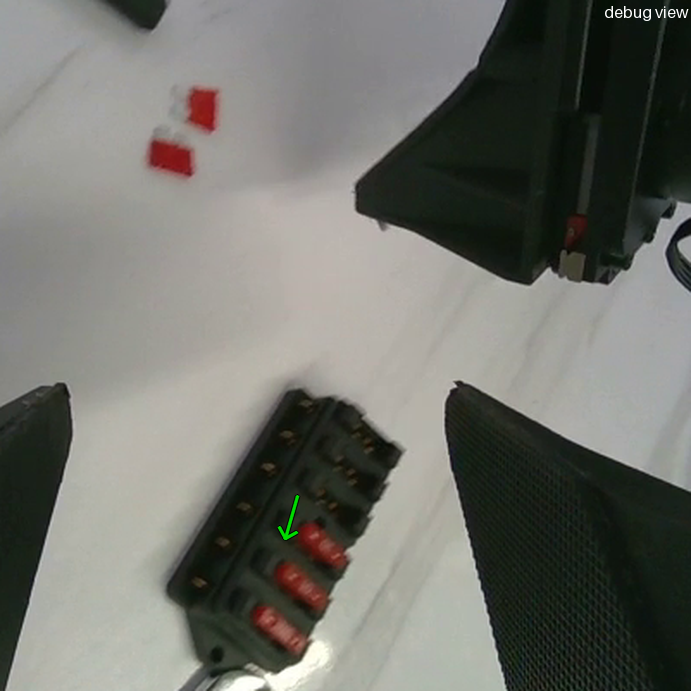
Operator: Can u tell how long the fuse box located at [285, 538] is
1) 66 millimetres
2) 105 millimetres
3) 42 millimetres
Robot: 2
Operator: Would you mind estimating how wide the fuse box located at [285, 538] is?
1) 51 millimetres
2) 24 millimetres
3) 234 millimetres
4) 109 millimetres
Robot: 1
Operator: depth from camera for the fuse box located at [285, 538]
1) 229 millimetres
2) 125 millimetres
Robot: 1
